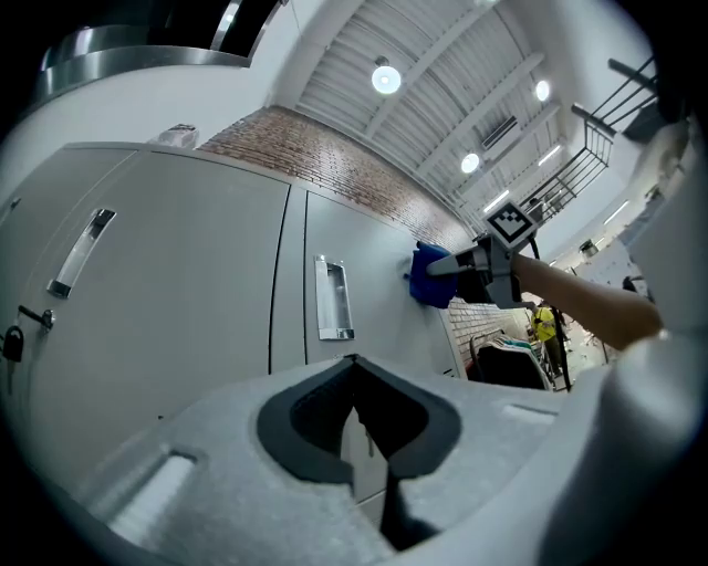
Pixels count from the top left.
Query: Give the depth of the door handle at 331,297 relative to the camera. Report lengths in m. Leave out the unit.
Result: 0.19
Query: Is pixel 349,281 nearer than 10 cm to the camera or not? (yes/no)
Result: No
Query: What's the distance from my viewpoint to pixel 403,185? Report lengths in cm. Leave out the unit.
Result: 267
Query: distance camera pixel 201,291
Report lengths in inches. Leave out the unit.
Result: 4
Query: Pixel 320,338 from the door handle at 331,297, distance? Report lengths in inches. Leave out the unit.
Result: 2
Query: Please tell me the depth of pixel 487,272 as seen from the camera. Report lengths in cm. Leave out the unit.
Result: 23
